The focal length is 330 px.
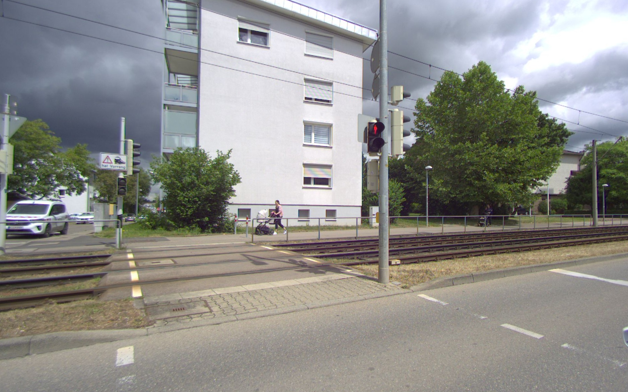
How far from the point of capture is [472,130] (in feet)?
94.2

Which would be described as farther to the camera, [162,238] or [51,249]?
[162,238]

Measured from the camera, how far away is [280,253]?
30.1 ft

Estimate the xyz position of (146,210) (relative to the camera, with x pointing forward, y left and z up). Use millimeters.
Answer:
(15839, 7967, -668)

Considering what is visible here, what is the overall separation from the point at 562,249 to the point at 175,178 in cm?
1610

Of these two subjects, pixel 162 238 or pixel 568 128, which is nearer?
pixel 162 238

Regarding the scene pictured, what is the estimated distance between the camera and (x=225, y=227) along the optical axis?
52.7 ft

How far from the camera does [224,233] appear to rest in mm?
14527

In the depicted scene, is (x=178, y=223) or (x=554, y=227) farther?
(x=554, y=227)

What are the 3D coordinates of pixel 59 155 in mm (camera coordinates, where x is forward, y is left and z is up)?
(45923, 35049, 5387)

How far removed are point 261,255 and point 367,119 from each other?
4.64 m

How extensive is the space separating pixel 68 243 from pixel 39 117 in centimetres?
4668

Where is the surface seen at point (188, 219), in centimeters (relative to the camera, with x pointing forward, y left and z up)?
(1554, 587, -108)

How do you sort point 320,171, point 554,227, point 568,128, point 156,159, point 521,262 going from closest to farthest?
point 521,262
point 156,159
point 320,171
point 554,227
point 568,128

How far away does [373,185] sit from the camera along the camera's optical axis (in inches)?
250

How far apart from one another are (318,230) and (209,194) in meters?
5.60

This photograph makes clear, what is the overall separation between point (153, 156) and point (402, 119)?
14518 millimetres

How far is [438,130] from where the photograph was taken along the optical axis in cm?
3149

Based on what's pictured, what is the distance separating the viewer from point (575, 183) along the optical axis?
4994 cm

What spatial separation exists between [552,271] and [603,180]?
52.3 m

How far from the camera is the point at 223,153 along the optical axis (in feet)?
58.8

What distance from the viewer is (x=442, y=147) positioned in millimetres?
27356

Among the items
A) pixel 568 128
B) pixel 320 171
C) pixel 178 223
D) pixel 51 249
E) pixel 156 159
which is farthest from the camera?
pixel 568 128
